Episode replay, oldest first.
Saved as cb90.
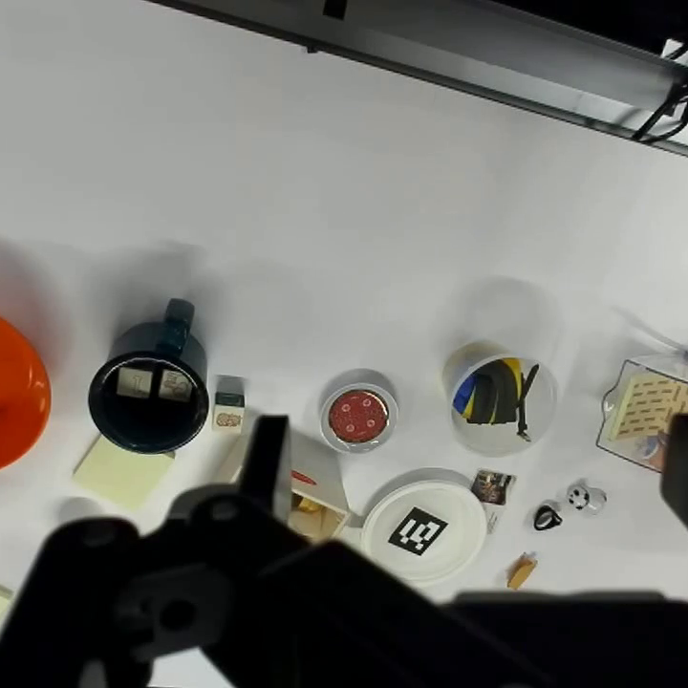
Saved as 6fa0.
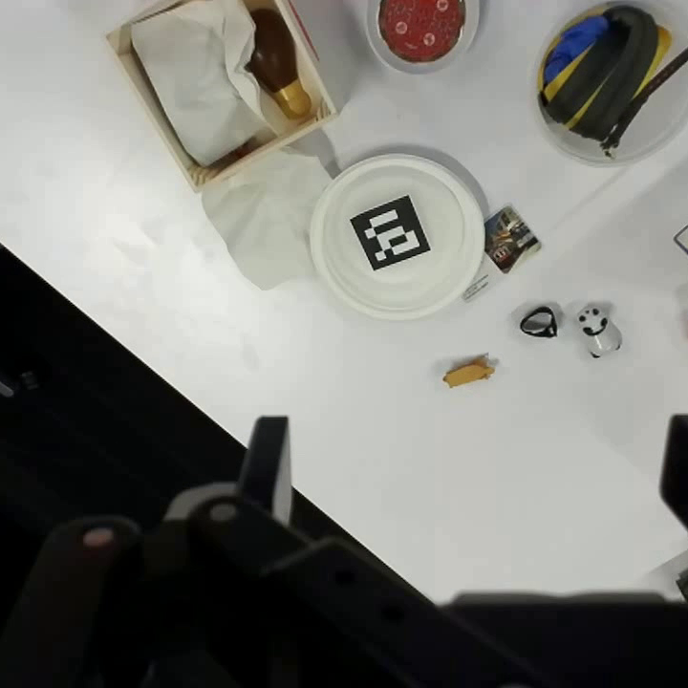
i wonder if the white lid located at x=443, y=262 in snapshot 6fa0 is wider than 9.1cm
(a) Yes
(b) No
(a) Yes
